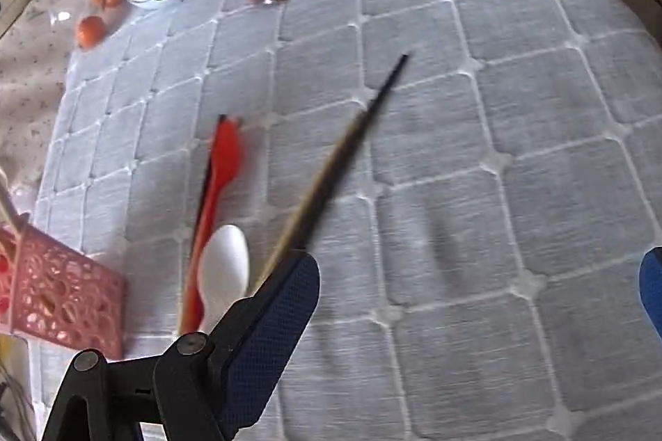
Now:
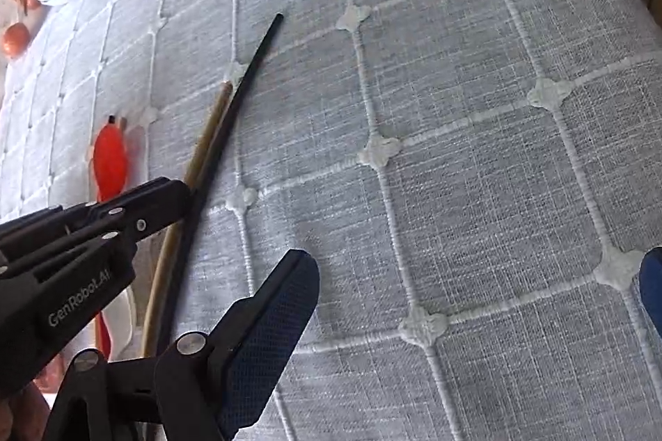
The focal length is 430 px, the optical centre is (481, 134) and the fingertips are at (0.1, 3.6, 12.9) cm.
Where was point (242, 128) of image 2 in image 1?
[374, 138]
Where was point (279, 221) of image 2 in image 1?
[410, 208]
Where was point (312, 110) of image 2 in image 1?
[439, 129]
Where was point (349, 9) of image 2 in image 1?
[468, 60]
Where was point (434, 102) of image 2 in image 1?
[537, 131]
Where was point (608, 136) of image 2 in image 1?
[657, 160]
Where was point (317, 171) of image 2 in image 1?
[445, 173]
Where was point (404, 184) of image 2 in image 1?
[516, 185]
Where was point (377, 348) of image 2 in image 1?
[490, 302]
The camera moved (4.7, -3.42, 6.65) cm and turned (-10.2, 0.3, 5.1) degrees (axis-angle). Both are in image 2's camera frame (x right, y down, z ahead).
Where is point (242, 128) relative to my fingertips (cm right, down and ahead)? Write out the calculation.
Match in image 1: (374, 138)
Lens distortion: too large to triangulate
Depth by eye ~ 18.3 cm
Right of the camera ~ -11.4 cm
Down from the camera ~ -0.3 cm
From the fingertips = (right, down, depth) - fingertips = (-11.4, -0.3, 18.3) - (0.1, 3.6, 12.9) = (-11.5, -3.9, 5.4) cm
Between the fingers? no
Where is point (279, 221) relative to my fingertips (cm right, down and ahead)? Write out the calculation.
Match in image 1: (410, 208)
Lens distortion: too large to triangulate
Depth by eye ~ 16.4 cm
Right of the camera ~ -8.5 cm
Down from the camera ~ 3.6 cm
From the fingertips = (right, down, depth) - fingertips = (-8.5, 3.6, 16.4) - (0.1, 3.6, 12.9) = (-8.6, 0.0, 3.5) cm
Between the fingers? no
